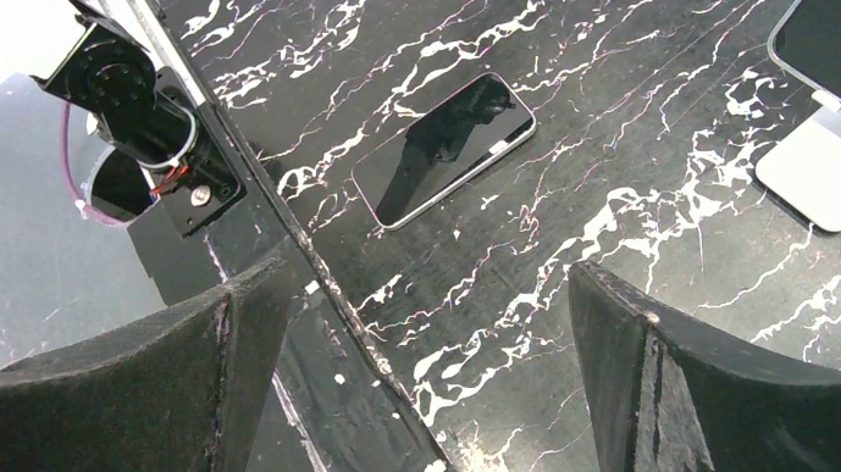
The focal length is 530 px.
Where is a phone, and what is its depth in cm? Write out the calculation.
Position in the image: (426, 160)
Edge pixels: (367, 203), (517, 97)
Span in pixels = sqrt((517 - 367)^2 + (203 - 97)^2) = 184 px
Actual span ≈ 14.6 cm
Depth = focal length * actual span / span in pixels = 530 * 14.6 / 184 = 42.1 cm
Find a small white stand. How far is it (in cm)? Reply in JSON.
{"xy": [833, 168], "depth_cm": 34.3}
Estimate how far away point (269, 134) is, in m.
0.485
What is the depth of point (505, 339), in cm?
36.2
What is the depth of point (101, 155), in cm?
53.1
